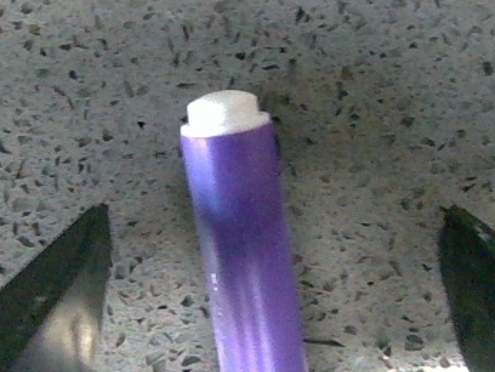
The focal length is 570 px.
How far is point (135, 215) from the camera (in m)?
0.105
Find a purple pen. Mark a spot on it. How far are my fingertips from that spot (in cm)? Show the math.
Where the fingertips would meet: pixel (267, 230), depth ~ 10.2 cm
Purple pen: pixel (228, 136), depth ~ 9.1 cm
Forward = object depth - fingertip depth = 9.1 - 10.2 = -1.1 cm
Right of the fingertips ~ -0.7 cm
Down from the fingertips ~ -1.7 cm
Distance = sqrt(forward**2 + right**2 + down**2) = sqrt((-1.1)**2 + (-0.7)**2 + (-1.7)**2) = 2.1 cm
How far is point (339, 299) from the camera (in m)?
0.104
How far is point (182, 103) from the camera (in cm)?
10.2
